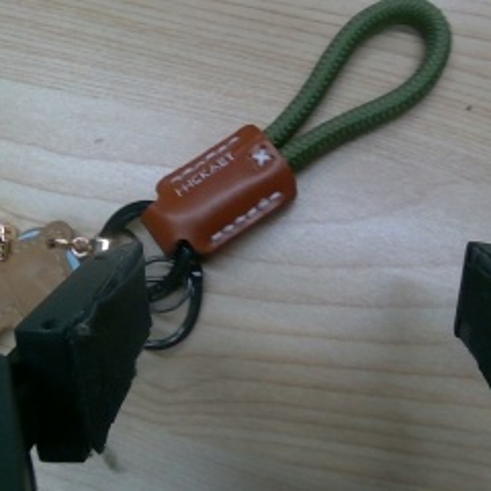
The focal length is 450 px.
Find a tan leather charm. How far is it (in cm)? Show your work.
Position in the image: (230, 189)
Opposite edges: (153, 238), (280, 155)
Size in pixels = √((280 - 153)² + (238 - 155)²) = 152 px
True size ≈ 3.9 cm
Depth = focal length · true size / size in pixels = 450 · 3.9 / 152 = 11.5 cm
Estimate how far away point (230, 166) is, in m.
0.116
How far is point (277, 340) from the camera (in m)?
0.121
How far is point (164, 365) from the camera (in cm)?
12.0
